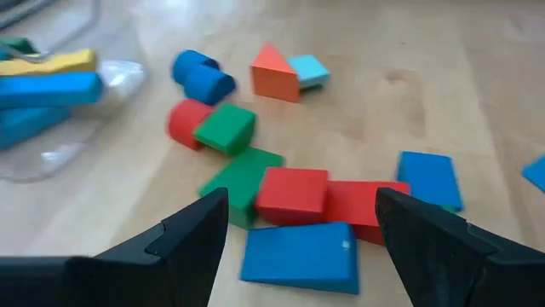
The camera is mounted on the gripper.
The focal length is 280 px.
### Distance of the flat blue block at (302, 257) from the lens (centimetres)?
13.8cm.

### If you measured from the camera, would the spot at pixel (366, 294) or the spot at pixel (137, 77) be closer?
Closer: the spot at pixel (366, 294)

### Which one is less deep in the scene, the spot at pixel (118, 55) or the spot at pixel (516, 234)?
The spot at pixel (516, 234), it seems.

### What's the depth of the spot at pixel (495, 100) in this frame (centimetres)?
That's 23.4cm.

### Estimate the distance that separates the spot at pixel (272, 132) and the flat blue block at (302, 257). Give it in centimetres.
About 10.6cm apart.

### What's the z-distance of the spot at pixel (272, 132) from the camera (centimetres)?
Roughly 21.7cm.

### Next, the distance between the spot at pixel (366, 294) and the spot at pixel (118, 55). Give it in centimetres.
Around 32.0cm, point to point.

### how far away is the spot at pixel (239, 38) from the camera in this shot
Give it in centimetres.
About 31.1cm.

